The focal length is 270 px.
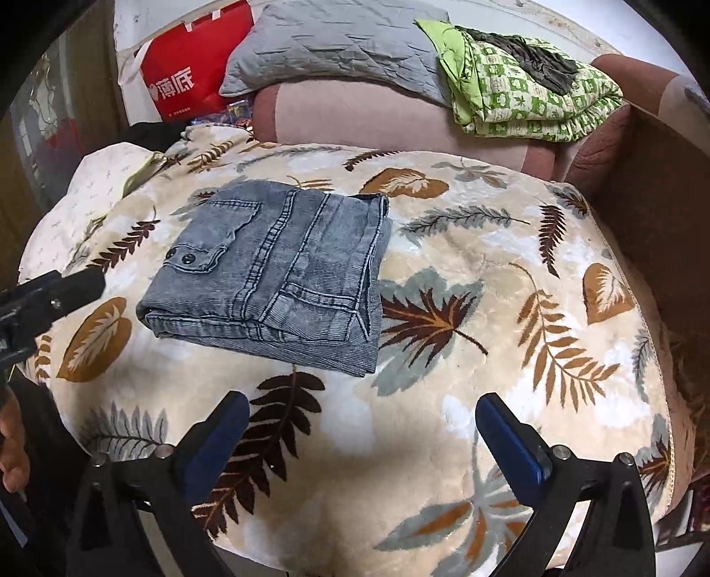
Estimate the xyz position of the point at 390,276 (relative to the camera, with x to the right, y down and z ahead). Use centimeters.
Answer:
(3.1, -3.6, 27.0)

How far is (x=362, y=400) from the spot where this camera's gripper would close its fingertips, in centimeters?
7.6

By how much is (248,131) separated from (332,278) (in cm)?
64.0

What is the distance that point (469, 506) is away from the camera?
14.9cm

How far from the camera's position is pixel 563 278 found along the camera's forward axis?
0.293 m

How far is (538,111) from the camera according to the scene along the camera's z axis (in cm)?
34.6

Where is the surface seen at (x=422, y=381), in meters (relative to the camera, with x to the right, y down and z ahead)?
(0.051, 0.055, 0.209)

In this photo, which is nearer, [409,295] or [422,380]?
[422,380]

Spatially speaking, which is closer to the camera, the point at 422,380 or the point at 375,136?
the point at 422,380

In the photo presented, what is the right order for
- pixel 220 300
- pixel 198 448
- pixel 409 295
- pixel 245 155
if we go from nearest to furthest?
pixel 198 448
pixel 220 300
pixel 409 295
pixel 245 155

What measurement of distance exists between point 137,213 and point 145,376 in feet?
1.051

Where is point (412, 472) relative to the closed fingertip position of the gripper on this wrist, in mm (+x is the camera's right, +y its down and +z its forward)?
(37, 77, 38)

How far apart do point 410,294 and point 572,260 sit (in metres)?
0.288

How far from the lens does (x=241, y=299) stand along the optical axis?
0.197 m

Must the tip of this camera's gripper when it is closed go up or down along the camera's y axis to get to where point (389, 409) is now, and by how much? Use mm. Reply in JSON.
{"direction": "down", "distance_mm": 36}

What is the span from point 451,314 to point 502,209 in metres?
0.258

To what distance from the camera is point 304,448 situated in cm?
17.6

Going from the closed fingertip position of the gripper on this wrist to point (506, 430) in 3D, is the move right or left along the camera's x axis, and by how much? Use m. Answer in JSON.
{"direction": "right", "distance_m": 0.048}

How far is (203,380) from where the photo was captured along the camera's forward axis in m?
0.198

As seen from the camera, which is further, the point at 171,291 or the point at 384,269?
the point at 384,269

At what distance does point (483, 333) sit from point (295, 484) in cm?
20.4

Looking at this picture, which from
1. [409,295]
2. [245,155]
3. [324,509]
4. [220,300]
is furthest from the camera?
[245,155]

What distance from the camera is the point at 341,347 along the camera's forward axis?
0.688 feet

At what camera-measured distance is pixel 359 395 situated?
20.2 centimetres

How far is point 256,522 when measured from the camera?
5.63 inches

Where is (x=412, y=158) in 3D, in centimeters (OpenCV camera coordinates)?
(10.8, -31.6, 49.0)

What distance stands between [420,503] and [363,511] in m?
0.040
